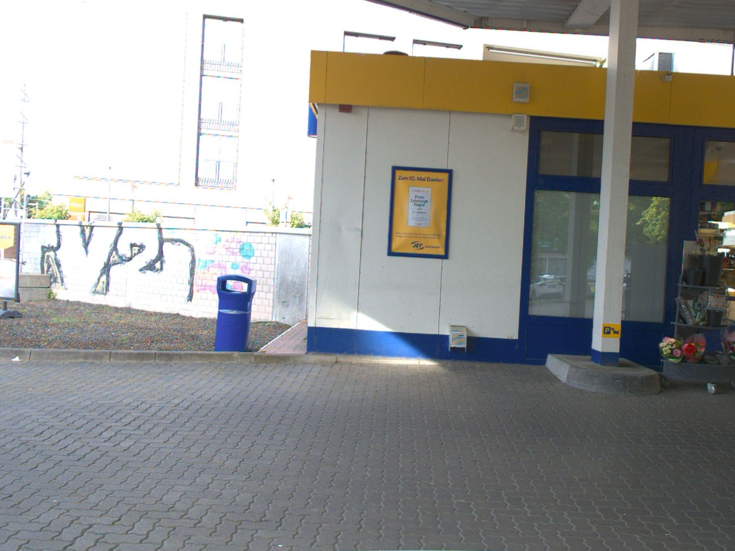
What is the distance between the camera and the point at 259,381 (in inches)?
319

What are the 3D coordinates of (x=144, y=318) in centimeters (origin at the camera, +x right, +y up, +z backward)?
(-424, -78, -1461)

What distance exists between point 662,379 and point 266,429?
15.3 ft

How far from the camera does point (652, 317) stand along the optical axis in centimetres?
926

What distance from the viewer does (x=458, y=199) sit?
9.22 m

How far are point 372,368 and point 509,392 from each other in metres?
1.85

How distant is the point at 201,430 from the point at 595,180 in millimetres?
5606

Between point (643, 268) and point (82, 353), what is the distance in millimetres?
6972

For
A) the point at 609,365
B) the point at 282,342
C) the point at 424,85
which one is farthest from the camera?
the point at 282,342

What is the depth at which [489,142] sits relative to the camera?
9183 mm

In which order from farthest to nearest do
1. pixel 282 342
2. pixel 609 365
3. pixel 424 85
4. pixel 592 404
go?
pixel 282 342 > pixel 424 85 > pixel 609 365 > pixel 592 404

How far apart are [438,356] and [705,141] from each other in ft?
13.5

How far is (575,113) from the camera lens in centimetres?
904

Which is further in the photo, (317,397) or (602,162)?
(602,162)

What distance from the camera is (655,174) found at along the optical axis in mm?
9246

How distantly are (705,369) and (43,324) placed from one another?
9319 millimetres

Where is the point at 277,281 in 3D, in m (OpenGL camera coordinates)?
(-1.66, -0.11, -14.14)

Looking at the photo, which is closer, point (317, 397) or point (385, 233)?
point (317, 397)

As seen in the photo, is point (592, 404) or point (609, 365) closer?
point (592, 404)

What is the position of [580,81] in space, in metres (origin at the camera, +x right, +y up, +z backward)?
(2.57, 2.23, -9.07)

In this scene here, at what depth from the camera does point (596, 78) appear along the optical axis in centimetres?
907

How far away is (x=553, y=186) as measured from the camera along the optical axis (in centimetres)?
922

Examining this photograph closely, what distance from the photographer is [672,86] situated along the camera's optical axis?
9.05m
